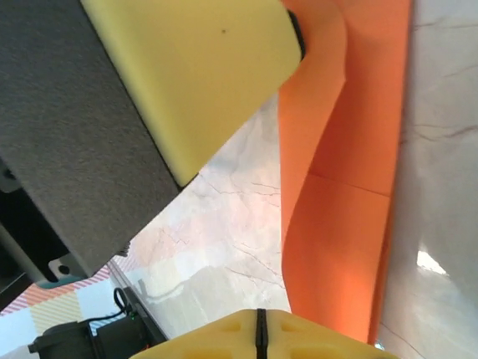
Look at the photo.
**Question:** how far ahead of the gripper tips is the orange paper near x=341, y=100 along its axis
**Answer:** Around 3.6 centimetres forward.

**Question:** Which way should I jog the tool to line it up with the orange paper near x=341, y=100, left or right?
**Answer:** Right!

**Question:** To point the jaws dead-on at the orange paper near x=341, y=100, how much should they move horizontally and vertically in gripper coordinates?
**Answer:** It's 2.4 centimetres right and 5.6 centimetres up.

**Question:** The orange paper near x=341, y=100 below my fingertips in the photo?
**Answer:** No.

